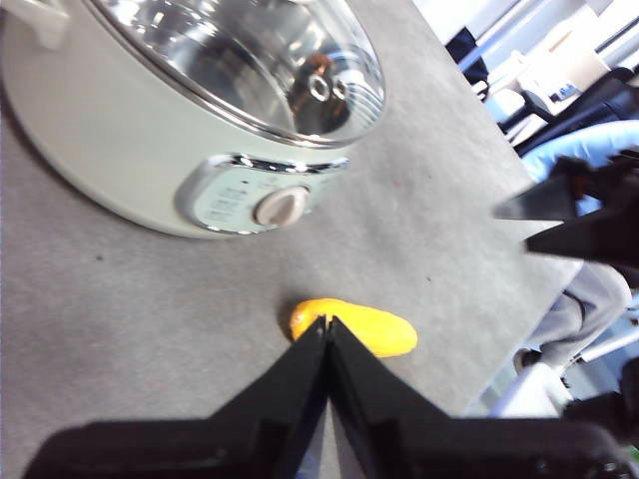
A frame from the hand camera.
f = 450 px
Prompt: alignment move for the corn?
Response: Right by 4.7 centimeters / down by 13.5 centimeters.

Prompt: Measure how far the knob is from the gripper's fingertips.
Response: 18.1 centimeters.

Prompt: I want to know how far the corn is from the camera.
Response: 38.2 centimeters.

